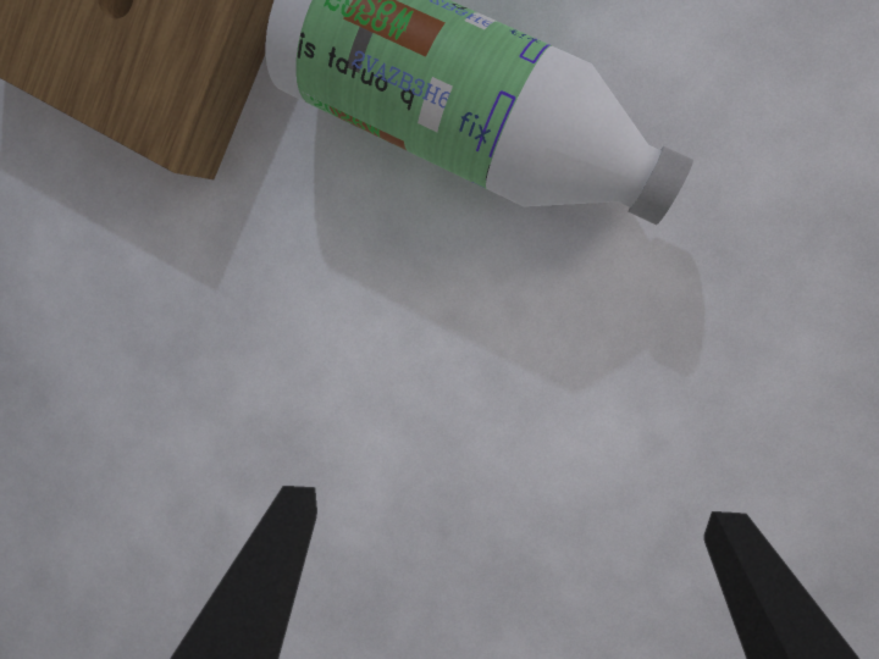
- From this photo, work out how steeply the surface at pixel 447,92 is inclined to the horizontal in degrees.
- 10°
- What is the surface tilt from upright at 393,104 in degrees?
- 55°
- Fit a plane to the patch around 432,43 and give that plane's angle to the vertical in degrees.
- 74°
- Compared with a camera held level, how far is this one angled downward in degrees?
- 76°
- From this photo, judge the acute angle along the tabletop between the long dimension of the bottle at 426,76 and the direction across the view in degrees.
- 26°
